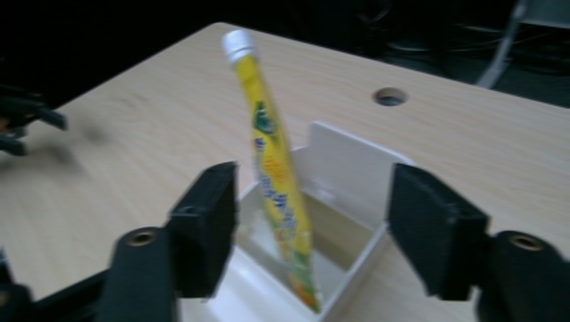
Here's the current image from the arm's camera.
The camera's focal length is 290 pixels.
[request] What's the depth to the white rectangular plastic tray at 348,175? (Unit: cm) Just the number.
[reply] 31.5
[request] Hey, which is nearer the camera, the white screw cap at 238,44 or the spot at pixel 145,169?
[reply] white screw cap at 238,44
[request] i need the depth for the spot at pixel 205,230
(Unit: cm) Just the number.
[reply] 6.9
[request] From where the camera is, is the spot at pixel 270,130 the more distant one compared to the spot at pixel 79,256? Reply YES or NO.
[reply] NO.
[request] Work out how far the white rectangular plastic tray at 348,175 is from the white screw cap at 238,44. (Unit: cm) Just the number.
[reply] 18.1
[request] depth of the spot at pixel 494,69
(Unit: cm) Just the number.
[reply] 147.7
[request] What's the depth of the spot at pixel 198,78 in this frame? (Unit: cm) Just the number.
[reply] 59.1
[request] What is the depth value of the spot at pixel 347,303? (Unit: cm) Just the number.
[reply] 25.9
